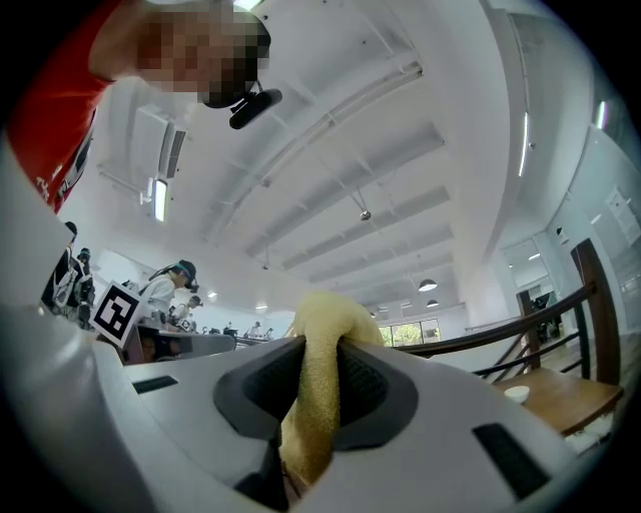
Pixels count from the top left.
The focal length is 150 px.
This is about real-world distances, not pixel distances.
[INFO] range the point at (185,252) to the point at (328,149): 15.1 ft
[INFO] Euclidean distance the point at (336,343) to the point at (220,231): 14.1 ft
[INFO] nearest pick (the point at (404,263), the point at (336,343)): the point at (336,343)
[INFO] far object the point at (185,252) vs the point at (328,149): the point at (185,252)
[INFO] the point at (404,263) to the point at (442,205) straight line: 8.0 ft
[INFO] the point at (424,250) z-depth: 14.0 ft
